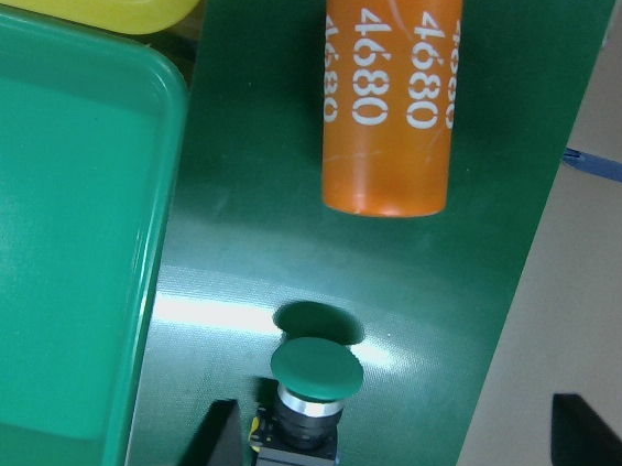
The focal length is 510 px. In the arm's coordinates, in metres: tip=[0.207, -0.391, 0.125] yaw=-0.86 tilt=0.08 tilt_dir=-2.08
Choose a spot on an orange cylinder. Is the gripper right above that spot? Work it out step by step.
Orange cylinder: pixel (394, 9)
Where the gripper would land: (378, 333)
Error right in the image ≈ 0.003 m
Error up in the image ≈ 0.120 m
Image right, in the arm's axes = (cos(yaw), sin(yaw)) = (cos(-0.86), sin(-0.86)) = (0.652, -0.758)
Image up, in the arm's axes = (-sin(yaw), cos(yaw)) = (0.758, 0.652)
Move = error right × image right + error up × image up = 0.003 × (0.652, -0.758) + 0.120 × (0.758, 0.652) = (0.093, 0.076) m
New position = tip + move = (0.207, -0.391) + (0.093, 0.076) = (0.300, -0.315) m
Length of the move = √(0.093² + 0.076²) = 0.120 m
Lined up (within 0.02 m)? 0.120 ≥ 0.02, so no
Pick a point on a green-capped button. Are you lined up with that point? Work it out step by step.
Green-capped button: pixel (314, 367)
Where the gripper would land: (378, 333)
Error right in the image ≈ -0.027 m
Error up in the image ≈ -0.007 m
Image right, in the arm's axes = (cos(yaw), sin(yaw)) = (cos(-0.86), sin(-0.86)) = (0.652, -0.758)
Image up, in the arm's axes = (-sin(yaw), cos(yaw)) = (0.758, 0.652)
Move = error right × image right + error up × image up = -0.027 × (0.652, -0.758) + (-0.007) × (0.758, 0.652) = (-0.023, 0.016) m
New position = tip + move = (0.207, -0.391) + (-0.023, 0.016) = (0.184, -0.375) m
Length of the move = √((-0.023)² + 0.016²) = 0.028 m
Lined up (within 0.02 m)? 0.028 ≥ 0.02, so no
